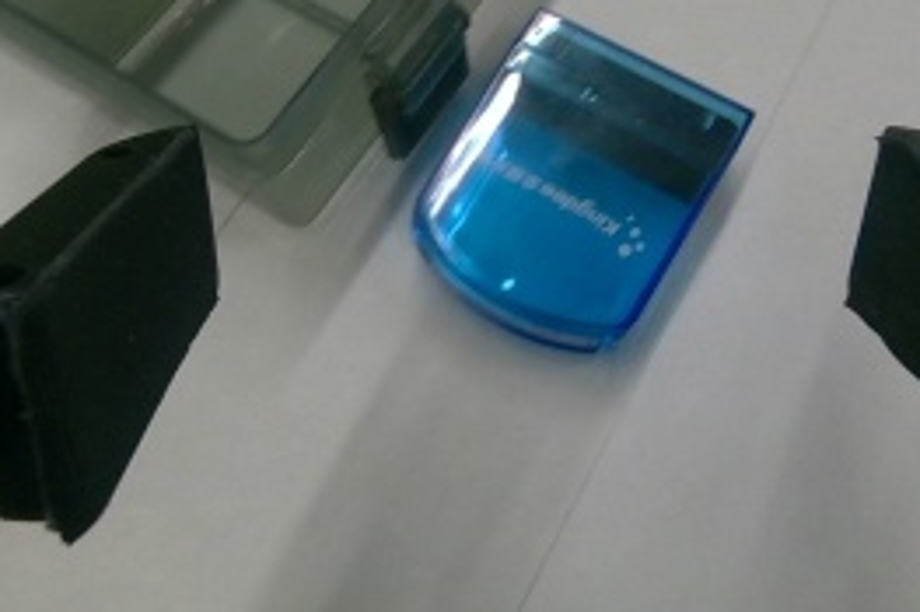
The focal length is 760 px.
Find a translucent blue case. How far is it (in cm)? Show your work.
Pixel: (592, 152)
Edge pixels: (493, 317), (644, 61)
Size in pixels = √((644 - 493)² + (317 - 61)²) = 297 px
Actual size ≈ 6.1 cm
Depth = focal length × actual size / size in pixels = 760 × 6.1 / 297 = 15.6 cm
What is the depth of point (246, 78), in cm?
17.7
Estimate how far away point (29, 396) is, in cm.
6.3
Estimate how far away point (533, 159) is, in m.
0.149
